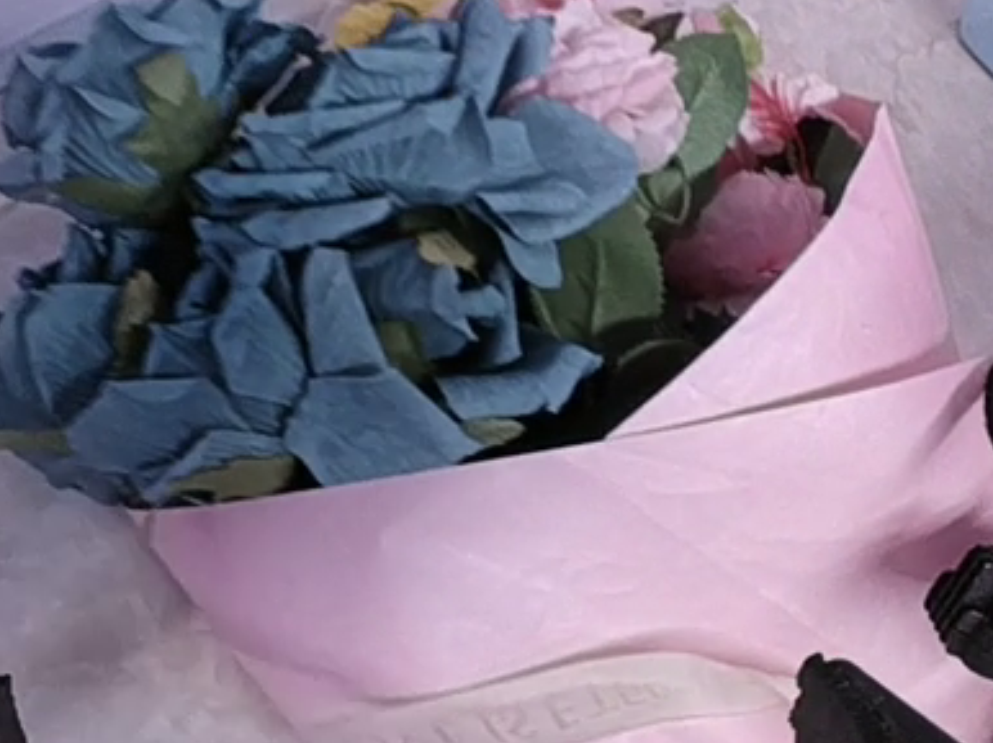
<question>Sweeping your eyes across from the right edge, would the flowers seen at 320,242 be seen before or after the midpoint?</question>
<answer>after</answer>
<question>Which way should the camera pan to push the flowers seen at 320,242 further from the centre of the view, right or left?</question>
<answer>right</answer>
